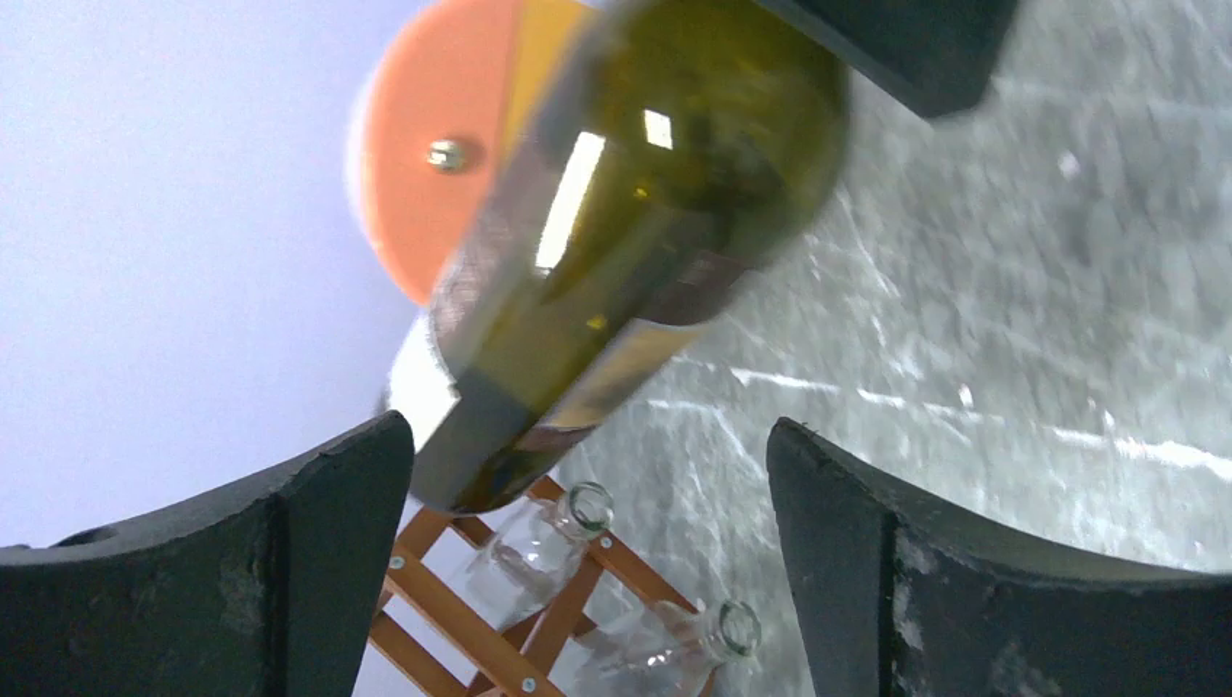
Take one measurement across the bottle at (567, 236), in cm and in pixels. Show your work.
Actual size ≈ 6.6 cm
Opposite edges: (494, 186), (702, 330)
Size in pixels = sqrt((702 - 494)^2 + (330 - 186)^2) = 253 px
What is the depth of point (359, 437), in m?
0.12
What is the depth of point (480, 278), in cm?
17.3
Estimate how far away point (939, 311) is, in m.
0.32
